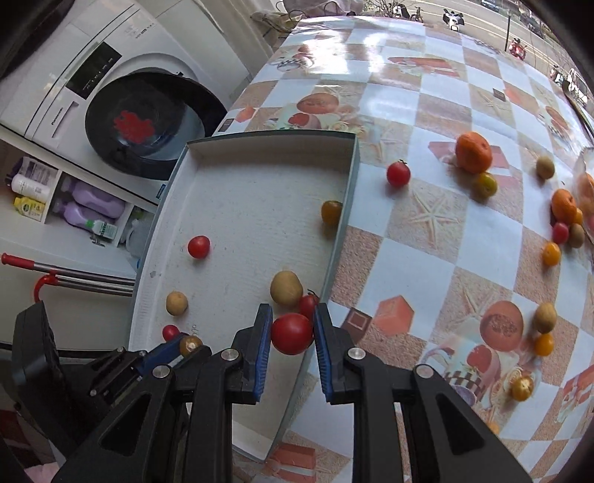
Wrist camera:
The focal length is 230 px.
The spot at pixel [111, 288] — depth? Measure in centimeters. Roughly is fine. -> 44 centimeters.
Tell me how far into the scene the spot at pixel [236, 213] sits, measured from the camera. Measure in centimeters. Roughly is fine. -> About 23 centimeters from the camera.
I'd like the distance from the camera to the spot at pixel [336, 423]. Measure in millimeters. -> It's about 151 millimeters away.
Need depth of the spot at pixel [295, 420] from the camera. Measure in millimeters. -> That's 163 millimeters.
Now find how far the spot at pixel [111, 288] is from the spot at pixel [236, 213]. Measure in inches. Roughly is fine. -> Roughly 18 inches in a straight line.
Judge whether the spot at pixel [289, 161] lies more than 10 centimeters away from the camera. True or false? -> True
